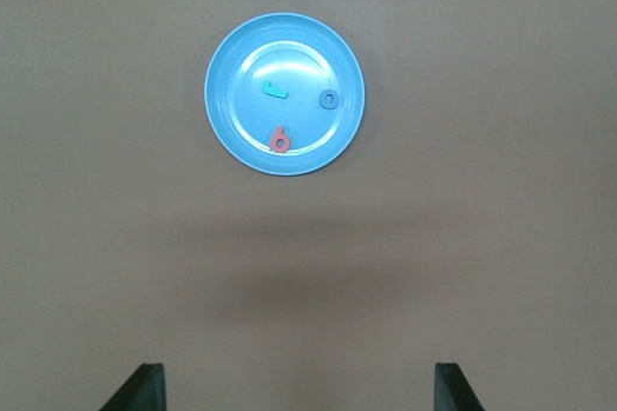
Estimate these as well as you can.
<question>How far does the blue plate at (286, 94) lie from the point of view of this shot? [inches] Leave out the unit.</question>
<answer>22.8</answer>
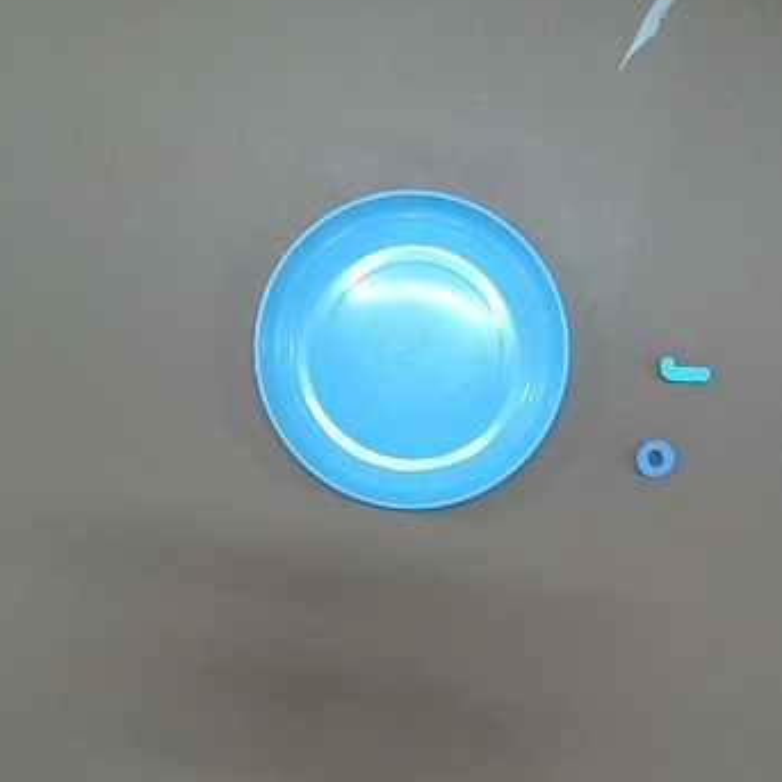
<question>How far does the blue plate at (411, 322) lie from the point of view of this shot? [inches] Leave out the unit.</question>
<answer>22.4</answer>
